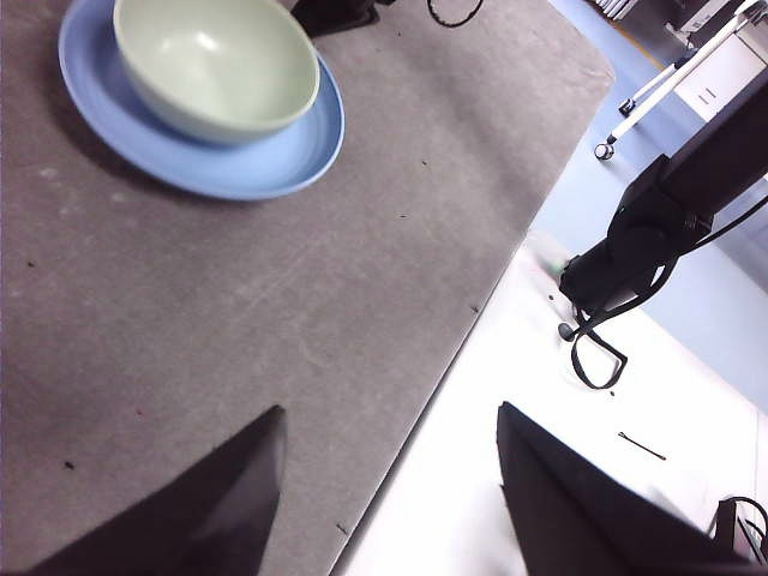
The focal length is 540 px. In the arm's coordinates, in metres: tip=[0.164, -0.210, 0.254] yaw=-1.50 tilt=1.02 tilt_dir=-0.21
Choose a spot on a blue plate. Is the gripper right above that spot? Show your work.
Blue plate: pixel (273, 167)
Spot straight below the gripper: (222, 568)
Gap right in the image ~ -0.011 m, after correcting for the viewing angle (in raw pixels, the point is right of the landing spot)
Gap up in the image ~ 0.291 m
Image right, in the arm's axes = (cos(yaw), sin(yaw)) = (cos(-1.50), sin(-1.50)) = (0.071, -0.997)
Image up, in the arm's axes = (-sin(yaw), cos(yaw)) = (0.997, 0.071)
Move = gap right * image right + gap up * image up = -0.011 * (0.071, -0.997) + 0.291 * (0.997, 0.071) = (0.289, 0.032) m
Goal = tip + move = (0.164, -0.210) + (0.289, 0.032) = (0.453, -0.178) m
Length of the move = sqrt(0.289**2 + 0.032**2) = 0.291 m
Lined up (within 0.02 m)? 0.291 >= 0.02, so no
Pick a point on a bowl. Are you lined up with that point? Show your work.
Bowl: pixel (225, 69)
Spot straight below the gripper: (222, 568)
Gap right in the image ~ -0.065 m
Gap up in the image ~ 0.372 m
Image right, in the arm's axes = (cos(yaw), sin(yaw)) = (cos(-1.50), sin(-1.50)) = (0.071, -0.997)
Image up, in the arm's axes = (-sin(yaw), cos(yaw)) = (0.997, 0.071)
Move = gap right * image right + gap up * image up = -0.065 * (0.071, -0.997) + 0.372 * (0.997, 0.071) = (0.366, 0.091) m
Goal = tip + move = (0.164, -0.210) + (0.366, 0.091) = (0.530, -0.119) m
Length of the move = sqrt(0.366**2 + 0.091**2) = 0.377 m
Lined up (within 0.02 m)? 0.377 >= 0.02, so no
